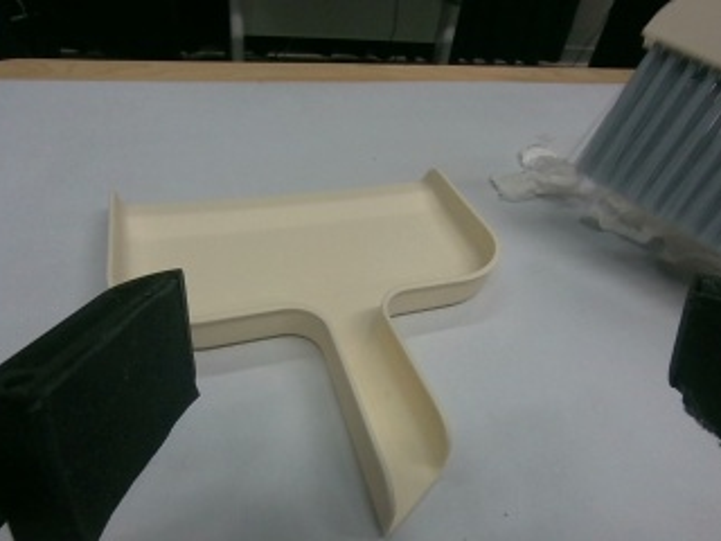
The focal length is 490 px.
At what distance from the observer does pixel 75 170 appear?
27.7 cm

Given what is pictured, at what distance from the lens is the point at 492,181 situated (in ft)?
1.05

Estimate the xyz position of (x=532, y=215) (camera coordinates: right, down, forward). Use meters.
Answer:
(0.106, -0.034, 0.296)

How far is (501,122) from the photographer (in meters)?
0.40

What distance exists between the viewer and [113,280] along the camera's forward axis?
0.647ft

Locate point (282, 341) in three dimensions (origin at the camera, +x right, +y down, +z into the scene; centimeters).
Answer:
(-3.1, 2.9, 20.2)

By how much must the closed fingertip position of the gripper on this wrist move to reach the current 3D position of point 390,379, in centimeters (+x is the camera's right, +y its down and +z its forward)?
(-0.4, 3.5, 7.6)

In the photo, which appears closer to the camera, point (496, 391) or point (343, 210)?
point (496, 391)

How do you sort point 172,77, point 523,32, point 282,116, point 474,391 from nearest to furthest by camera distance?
point 474,391, point 282,116, point 172,77, point 523,32

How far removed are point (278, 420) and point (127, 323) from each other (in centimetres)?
11.5

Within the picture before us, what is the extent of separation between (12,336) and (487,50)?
2.21 metres

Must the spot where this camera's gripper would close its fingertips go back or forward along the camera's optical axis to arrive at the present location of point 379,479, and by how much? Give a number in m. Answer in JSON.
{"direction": "forward", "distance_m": 0.034}

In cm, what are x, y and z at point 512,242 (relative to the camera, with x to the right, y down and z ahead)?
(8.6, -1.6, 27.2)

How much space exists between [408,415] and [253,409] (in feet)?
0.18

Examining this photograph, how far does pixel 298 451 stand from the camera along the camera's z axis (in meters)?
0.17

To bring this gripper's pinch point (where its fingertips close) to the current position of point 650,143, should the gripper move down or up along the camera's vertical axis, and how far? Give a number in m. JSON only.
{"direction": "up", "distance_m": 0.069}

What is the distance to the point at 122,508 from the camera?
5.83 inches

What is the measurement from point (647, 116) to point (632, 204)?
0.139 ft

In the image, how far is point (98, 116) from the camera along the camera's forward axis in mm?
325

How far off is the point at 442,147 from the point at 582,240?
0.395ft

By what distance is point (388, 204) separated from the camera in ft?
0.92

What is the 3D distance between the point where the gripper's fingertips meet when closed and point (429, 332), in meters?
0.10

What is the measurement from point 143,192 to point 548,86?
15.64 inches

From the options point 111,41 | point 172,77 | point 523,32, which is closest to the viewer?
point 172,77

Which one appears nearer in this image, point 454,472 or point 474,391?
point 454,472

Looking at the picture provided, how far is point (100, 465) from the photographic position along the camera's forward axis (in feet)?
0.21

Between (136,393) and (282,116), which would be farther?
(282,116)
